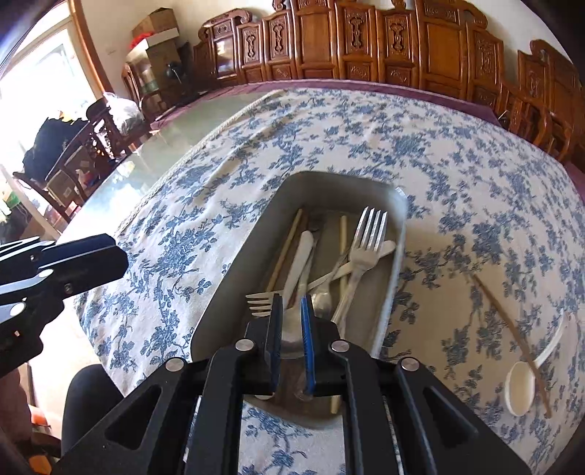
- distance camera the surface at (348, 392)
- 5.5 cm
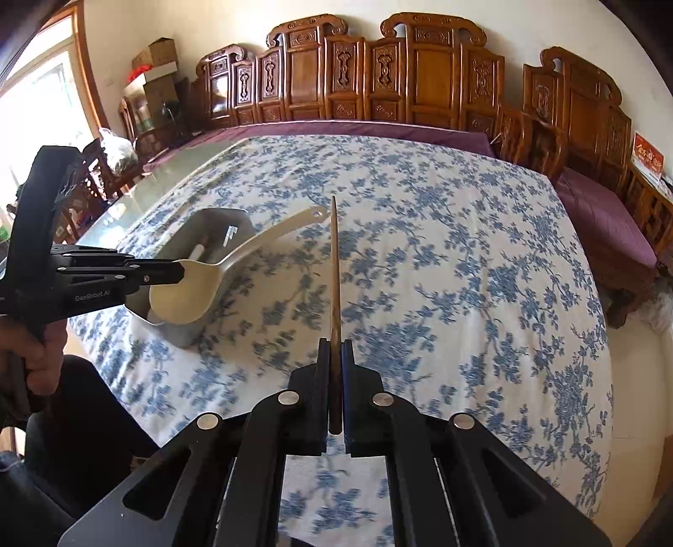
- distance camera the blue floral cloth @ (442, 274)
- 30.7 cm
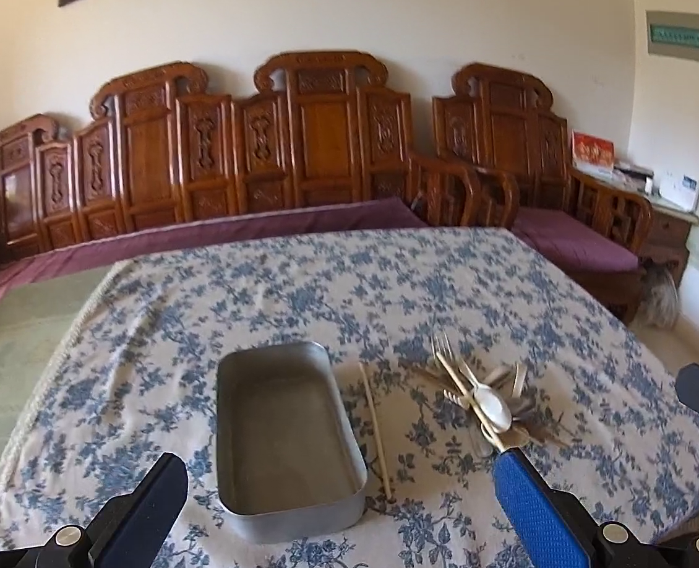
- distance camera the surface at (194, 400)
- 40.9 cm
